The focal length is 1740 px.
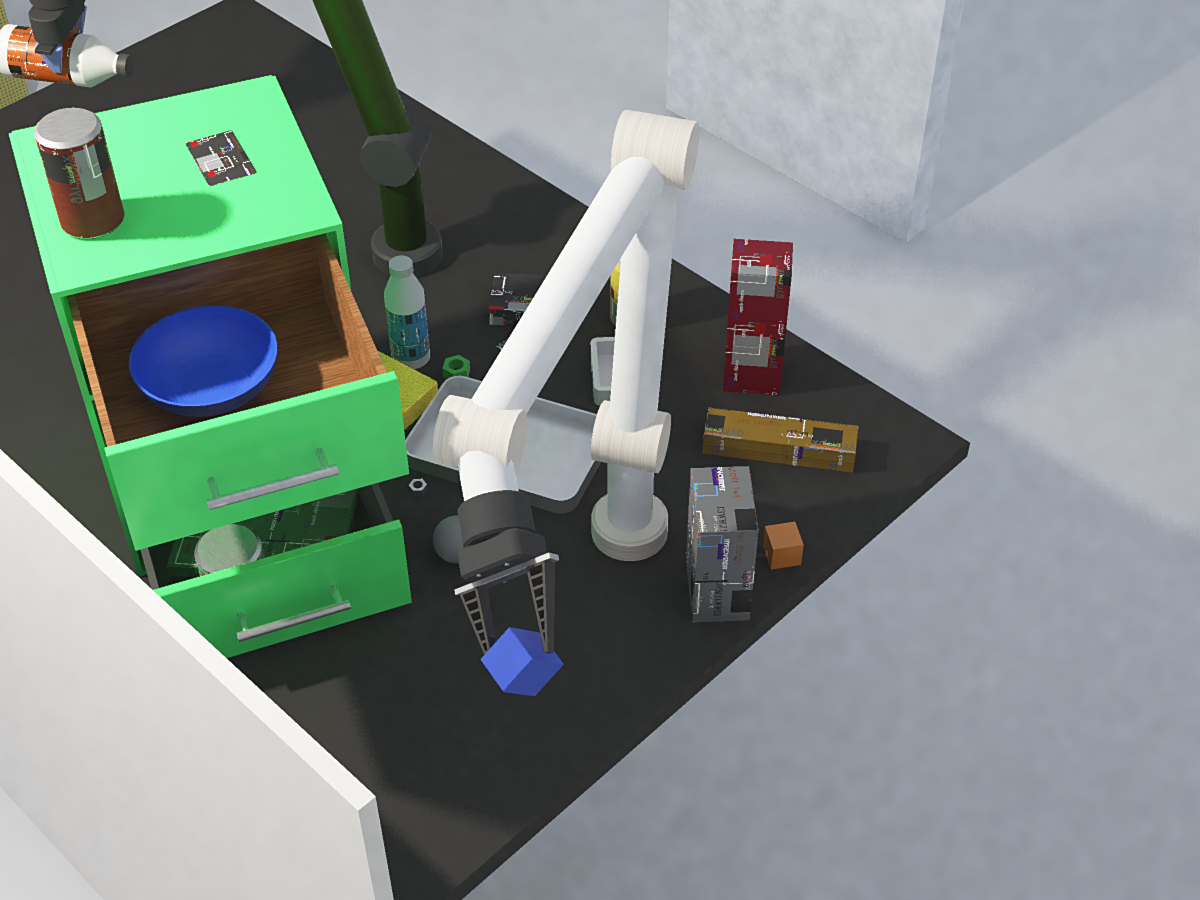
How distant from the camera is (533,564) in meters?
1.648

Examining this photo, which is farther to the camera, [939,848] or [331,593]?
[939,848]

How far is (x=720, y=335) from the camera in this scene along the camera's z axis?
234.4cm

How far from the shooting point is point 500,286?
236.8cm

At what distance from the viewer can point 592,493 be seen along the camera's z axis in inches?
84.54

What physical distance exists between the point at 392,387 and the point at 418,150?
2.332 ft

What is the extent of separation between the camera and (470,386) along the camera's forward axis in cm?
226.0

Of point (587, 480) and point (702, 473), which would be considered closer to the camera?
point (702, 473)

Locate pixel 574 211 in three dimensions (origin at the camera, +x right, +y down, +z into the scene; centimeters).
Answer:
(-3.7, -34.7, 252.6)

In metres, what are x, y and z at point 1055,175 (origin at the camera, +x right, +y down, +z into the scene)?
(1.062, -0.640, 4.050)

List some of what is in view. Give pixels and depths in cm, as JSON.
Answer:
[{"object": "box", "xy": [721, 543], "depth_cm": 190.8}]

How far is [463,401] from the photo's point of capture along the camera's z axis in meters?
1.713

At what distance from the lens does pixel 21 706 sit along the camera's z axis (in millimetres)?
2389

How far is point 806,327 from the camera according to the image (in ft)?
12.113

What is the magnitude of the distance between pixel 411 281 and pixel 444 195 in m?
0.377

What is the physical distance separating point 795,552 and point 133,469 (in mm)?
799

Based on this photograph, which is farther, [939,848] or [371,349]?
[939,848]

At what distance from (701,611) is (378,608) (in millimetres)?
372
